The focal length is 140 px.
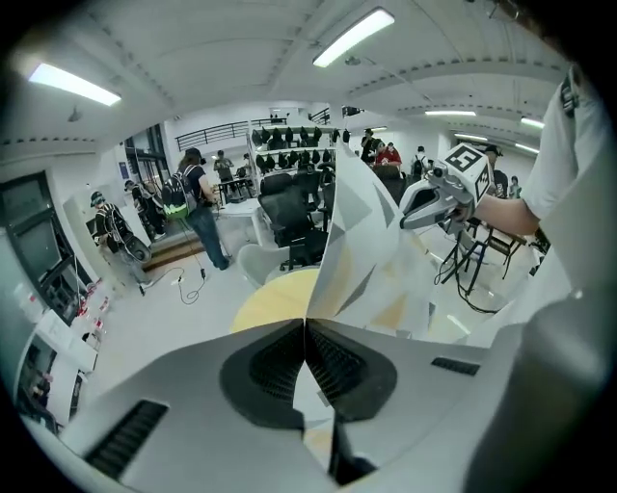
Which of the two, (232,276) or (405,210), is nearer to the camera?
(405,210)

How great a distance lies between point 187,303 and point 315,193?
8.399ft

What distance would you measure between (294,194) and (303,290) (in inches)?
51.61

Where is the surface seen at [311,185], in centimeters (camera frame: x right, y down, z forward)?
(8.2, -108.4, 242.9)

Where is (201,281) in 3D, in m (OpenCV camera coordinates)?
(-1.448, 0.478, 1.722)

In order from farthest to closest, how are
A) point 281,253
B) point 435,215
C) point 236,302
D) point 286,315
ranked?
point 236,302 → point 281,253 → point 286,315 → point 435,215

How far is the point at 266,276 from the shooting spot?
944 mm

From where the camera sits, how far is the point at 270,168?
91.04 inches

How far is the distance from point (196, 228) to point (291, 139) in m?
2.127

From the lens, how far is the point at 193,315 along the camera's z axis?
1.273 metres

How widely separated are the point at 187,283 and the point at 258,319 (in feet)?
6.393

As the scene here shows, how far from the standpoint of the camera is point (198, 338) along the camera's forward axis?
1.061 metres

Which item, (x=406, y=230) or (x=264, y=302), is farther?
(x=264, y=302)

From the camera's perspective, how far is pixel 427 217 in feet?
0.607

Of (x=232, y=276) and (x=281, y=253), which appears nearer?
(x=281, y=253)

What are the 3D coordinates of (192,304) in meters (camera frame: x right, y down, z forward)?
(-1.361, 0.687, 1.394)

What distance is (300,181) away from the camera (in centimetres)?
230.8

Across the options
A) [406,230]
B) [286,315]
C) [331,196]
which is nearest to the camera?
[406,230]

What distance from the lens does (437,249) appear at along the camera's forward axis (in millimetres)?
1911

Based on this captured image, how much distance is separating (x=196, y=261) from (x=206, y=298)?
1028 millimetres

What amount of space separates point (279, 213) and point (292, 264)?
2.197ft

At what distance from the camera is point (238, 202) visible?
1962 mm

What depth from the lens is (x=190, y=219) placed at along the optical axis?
1.412 meters
